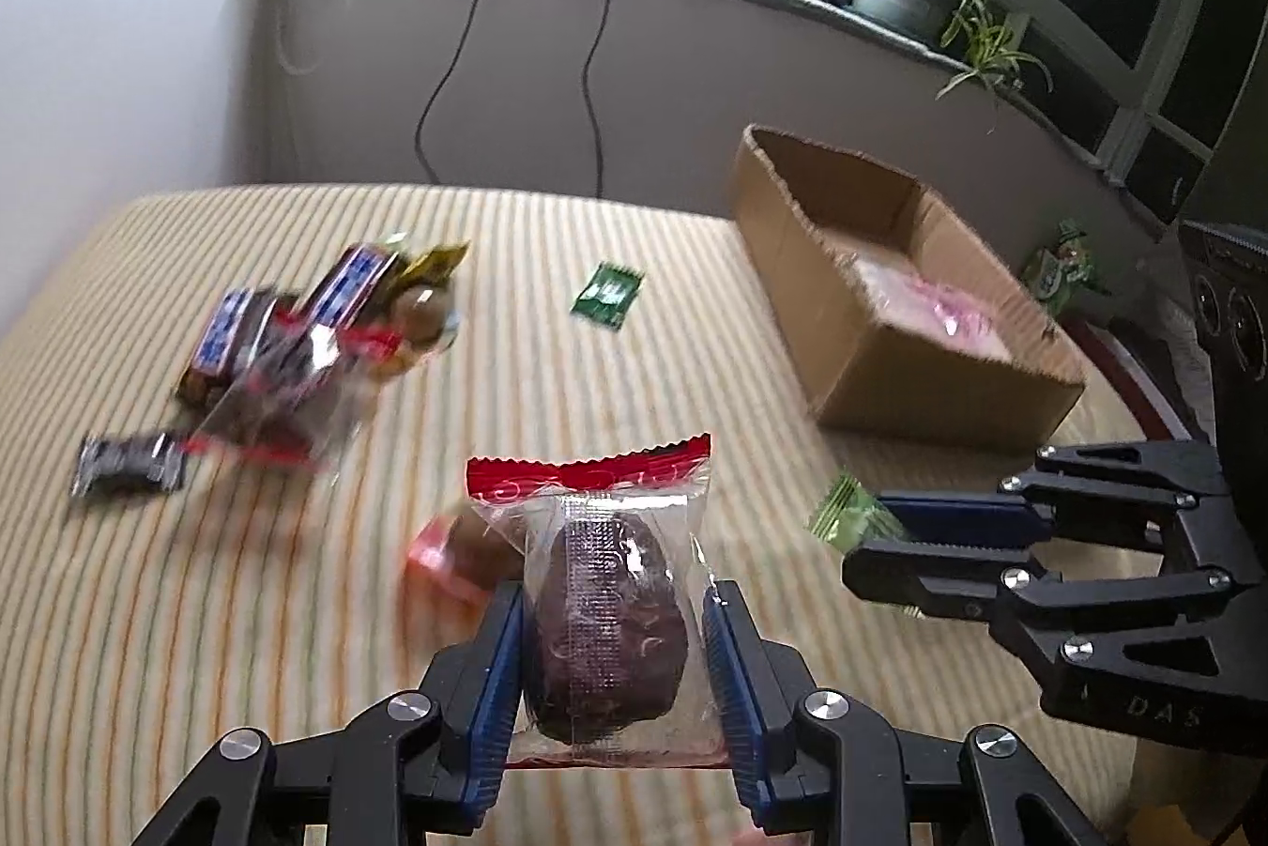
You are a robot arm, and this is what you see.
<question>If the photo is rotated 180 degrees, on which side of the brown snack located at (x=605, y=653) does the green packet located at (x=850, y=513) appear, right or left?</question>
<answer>left</answer>
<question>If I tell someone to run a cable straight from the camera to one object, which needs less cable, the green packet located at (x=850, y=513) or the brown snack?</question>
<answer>the brown snack</answer>
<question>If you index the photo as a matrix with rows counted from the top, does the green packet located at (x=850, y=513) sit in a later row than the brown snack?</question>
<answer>no</answer>
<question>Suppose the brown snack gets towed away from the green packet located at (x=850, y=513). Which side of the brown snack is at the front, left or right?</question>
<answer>left</answer>
